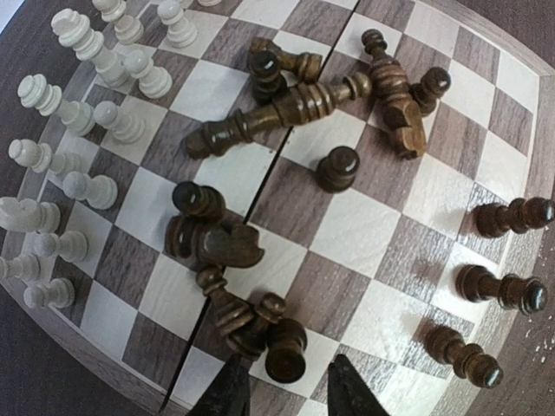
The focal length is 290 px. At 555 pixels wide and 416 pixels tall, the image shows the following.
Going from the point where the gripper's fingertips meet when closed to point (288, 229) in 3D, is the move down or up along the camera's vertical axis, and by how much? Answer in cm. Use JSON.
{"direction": "up", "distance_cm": 4.8}

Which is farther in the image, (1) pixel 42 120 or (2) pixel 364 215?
(1) pixel 42 120

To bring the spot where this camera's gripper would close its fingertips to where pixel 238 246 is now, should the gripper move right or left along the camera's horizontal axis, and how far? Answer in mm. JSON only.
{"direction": "left", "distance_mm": 18}

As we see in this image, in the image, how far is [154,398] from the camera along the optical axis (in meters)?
0.12

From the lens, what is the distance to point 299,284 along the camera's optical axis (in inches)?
4.64

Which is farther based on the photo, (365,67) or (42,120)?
(42,120)

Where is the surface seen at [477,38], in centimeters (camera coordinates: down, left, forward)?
(-10.4, -11.3, 12.4)

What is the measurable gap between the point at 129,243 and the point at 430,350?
14.6 cm

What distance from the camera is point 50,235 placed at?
0.10 metres

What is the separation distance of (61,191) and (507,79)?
25.9cm

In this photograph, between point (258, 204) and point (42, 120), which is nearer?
point (258, 204)

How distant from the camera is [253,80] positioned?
0.12 m

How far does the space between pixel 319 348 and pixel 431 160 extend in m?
0.10

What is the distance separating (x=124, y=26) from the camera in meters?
0.12

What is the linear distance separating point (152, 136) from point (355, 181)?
0.10 m

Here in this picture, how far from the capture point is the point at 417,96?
0.366 ft

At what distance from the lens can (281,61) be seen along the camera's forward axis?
11.5cm

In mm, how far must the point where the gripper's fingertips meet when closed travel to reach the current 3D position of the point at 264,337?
17

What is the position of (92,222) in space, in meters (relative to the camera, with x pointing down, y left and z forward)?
(0.003, 0.097, 0.125)

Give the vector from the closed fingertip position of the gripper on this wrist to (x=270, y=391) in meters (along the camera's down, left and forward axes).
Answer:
(0.025, 0.008, 0.021)

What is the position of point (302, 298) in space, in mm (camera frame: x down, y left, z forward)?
(34, -7, 117)

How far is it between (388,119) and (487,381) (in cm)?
10.9

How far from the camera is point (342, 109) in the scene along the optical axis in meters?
0.12

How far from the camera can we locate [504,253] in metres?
0.12

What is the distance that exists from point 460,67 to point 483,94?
0.063 ft
